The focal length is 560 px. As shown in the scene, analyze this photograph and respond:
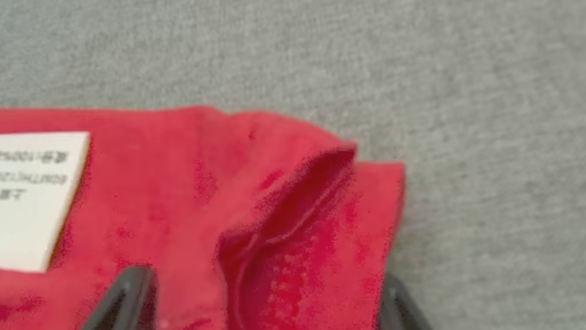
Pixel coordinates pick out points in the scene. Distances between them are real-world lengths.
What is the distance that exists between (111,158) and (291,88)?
1.72 inches

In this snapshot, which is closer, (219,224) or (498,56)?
(219,224)

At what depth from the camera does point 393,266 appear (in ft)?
0.33

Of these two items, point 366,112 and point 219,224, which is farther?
point 366,112

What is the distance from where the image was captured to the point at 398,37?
0.13 metres

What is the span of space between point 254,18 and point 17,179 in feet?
0.24

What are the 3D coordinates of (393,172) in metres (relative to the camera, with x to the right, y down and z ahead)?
(0.018, 0.002, 0.106)

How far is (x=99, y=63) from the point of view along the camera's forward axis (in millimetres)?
158

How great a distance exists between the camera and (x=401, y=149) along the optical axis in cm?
11.4

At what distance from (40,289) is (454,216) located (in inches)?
3.10

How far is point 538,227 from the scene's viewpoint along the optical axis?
0.318 ft

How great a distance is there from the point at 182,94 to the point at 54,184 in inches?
1.58

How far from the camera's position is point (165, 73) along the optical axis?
0.484 feet

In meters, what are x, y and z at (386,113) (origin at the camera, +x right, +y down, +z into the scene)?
(0.019, -0.010, 0.121)

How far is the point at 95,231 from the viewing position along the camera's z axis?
11.1cm

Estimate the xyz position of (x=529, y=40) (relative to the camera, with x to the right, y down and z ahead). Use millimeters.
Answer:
(49, -25, 123)

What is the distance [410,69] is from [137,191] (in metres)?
0.06

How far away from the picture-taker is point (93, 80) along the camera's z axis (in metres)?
0.15

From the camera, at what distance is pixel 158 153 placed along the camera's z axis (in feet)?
0.39
